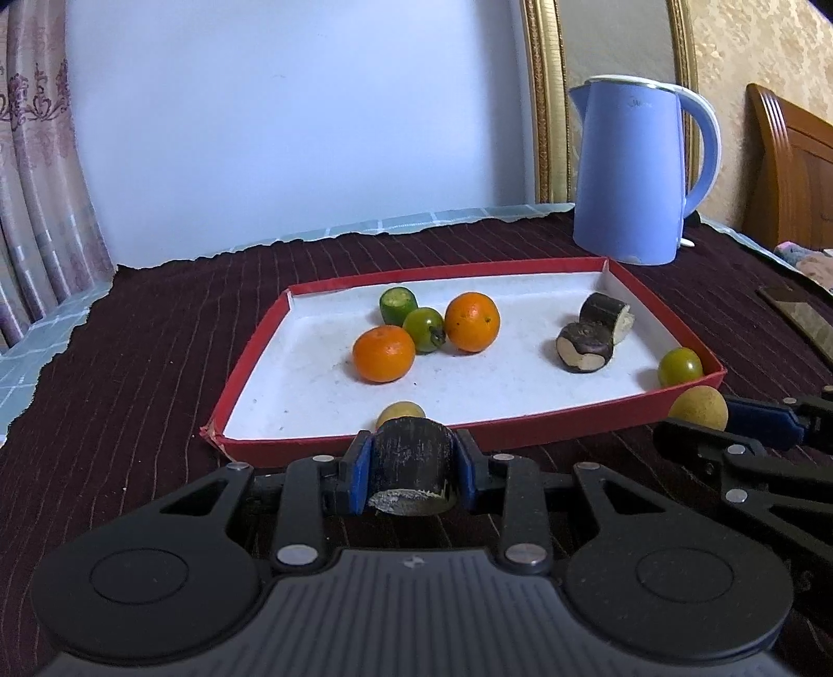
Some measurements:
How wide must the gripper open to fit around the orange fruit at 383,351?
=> Approx. 4.4 cm
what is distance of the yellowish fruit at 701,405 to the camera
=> Approx. 13.1 cm
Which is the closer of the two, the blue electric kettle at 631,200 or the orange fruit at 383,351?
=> The orange fruit
